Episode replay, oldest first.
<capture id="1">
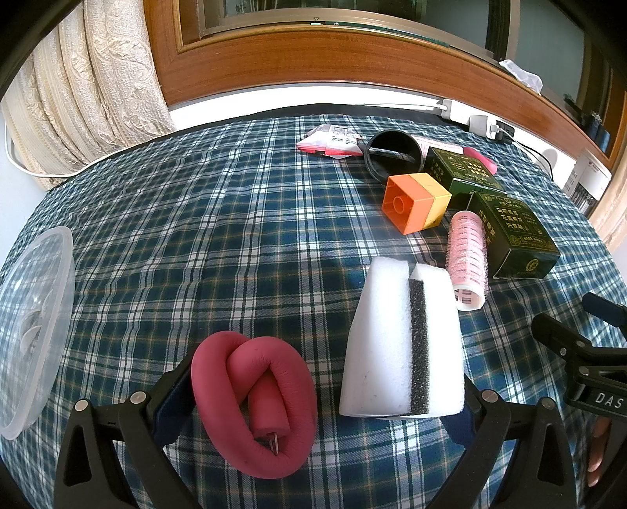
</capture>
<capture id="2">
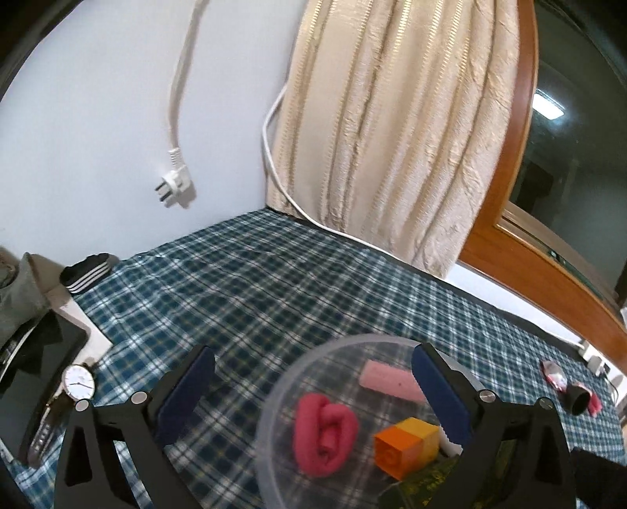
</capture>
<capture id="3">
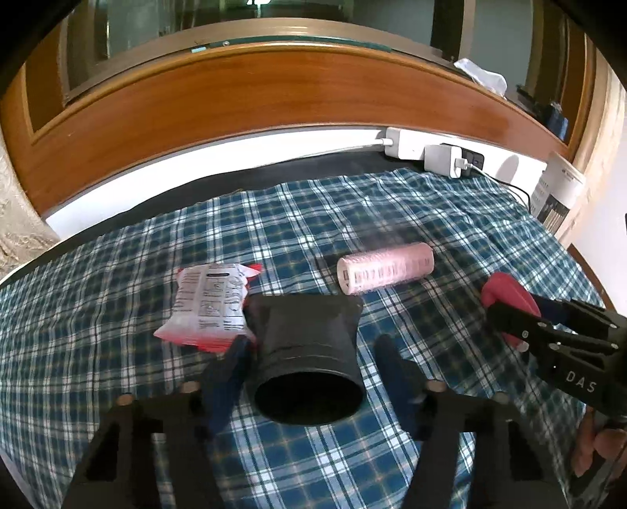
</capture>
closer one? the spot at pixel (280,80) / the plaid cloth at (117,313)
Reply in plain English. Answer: Comparing the spot at pixel (280,80) and the plaid cloth at (117,313), the smaller distance from the camera belongs to the plaid cloth at (117,313).
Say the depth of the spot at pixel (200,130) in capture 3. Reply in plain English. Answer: Looking through the camera, the spot at pixel (200,130) in capture 3 is about 8.3in away.
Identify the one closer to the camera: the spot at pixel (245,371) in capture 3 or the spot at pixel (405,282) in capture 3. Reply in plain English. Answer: Of the spot at pixel (245,371) in capture 3 and the spot at pixel (405,282) in capture 3, nearest the camera position is the spot at pixel (245,371) in capture 3.
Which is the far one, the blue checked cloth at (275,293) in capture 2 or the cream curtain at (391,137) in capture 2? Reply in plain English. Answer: When the blue checked cloth at (275,293) in capture 2 and the cream curtain at (391,137) in capture 2 are compared by camera distance, the farther is the cream curtain.
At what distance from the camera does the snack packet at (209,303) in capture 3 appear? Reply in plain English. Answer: Along the camera's viewing axis, the snack packet at (209,303) in capture 3 is 5.0in out.
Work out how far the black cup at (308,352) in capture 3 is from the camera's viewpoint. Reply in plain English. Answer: The distance from the camera to the black cup at (308,352) in capture 3 is 3.5in.
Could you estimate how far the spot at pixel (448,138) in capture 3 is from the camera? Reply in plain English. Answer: The camera's distance to the spot at pixel (448,138) in capture 3 comes out to 12.4in.
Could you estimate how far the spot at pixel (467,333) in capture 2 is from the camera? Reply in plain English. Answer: The depth of the spot at pixel (467,333) in capture 2 is 12.8in.
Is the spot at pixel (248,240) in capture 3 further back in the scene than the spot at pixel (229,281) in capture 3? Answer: Yes
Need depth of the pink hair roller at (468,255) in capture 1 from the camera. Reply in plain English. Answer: The photo places the pink hair roller at (468,255) in capture 1 at a depth of 4.8in.
